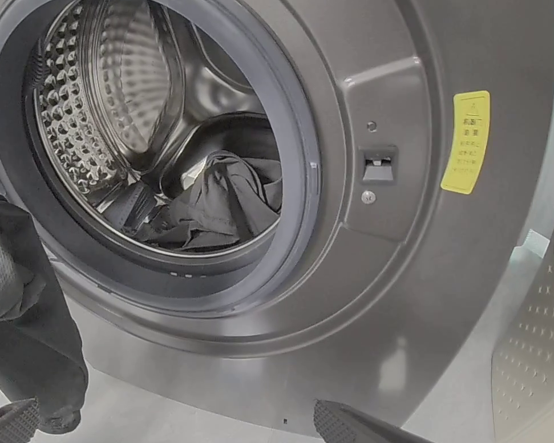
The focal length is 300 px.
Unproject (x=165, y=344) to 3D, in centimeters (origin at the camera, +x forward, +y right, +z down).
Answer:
(33.9, -13.5, 15.8)

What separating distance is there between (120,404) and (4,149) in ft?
1.718

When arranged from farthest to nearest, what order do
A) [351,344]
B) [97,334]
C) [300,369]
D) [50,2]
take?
[97,334], [300,369], [351,344], [50,2]

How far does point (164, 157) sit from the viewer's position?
51.7 centimetres

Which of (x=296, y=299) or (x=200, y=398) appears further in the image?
(x=200, y=398)

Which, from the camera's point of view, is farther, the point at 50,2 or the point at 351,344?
the point at 351,344

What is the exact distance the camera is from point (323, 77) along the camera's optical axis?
0.501ft

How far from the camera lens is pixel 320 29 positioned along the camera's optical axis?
139mm

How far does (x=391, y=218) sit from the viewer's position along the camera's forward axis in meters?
0.188

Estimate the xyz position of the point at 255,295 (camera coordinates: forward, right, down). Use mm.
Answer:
(256, -17, 64)

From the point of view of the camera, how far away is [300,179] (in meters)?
0.182

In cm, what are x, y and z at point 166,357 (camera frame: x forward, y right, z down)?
(36.7, -14.5, 19.2)

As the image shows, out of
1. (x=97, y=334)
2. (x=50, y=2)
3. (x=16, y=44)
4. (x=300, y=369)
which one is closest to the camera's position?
(x=50, y=2)

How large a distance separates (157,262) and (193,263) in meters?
0.050

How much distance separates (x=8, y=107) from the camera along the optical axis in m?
0.197

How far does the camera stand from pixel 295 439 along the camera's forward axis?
1.417 feet

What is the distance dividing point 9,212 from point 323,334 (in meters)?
0.268

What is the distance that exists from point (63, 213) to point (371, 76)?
1.116 feet

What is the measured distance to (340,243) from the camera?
0.208 m

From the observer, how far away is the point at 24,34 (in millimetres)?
153

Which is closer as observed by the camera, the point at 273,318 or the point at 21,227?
the point at 21,227

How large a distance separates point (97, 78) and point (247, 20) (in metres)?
0.435

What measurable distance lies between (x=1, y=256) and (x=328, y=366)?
0.973ft
